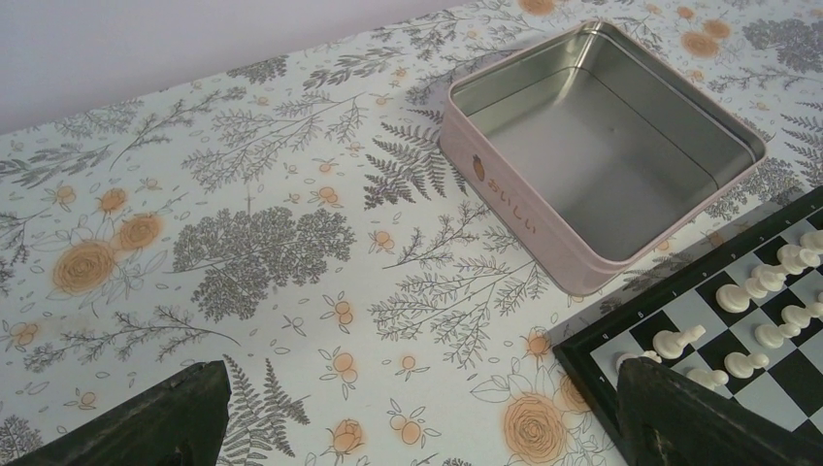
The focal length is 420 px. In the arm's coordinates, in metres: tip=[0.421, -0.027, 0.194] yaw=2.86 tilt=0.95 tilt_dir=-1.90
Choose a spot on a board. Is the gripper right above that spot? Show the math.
Board: at (778, 393)
Where the gripper would land: (402, 437)
Offset right in the image ≈ 0.237 m
Offset up in the image ≈ 0.023 m
Image right, in the arm's axes = (cos(yaw), sin(yaw)) = (cos(2.86), sin(2.86)) = (-0.961, 0.278)
Image up, in the arm's axes = (-sin(yaw), cos(yaw)) = (-0.278, -0.961)
Move = offset right × image right + offset up × image up = 0.237 × (-0.961, 0.278) + 0.023 × (-0.278, -0.961) = (-0.234, 0.044) m
Goal = tip + move = (0.421, -0.027) + (-0.234, 0.044) = (0.187, 0.017) m
Length of the move = √((-0.234)² + 0.044²) = 0.238 m
Lined up (within 0.02 m)? 0.238 ≥ 0.02, so no
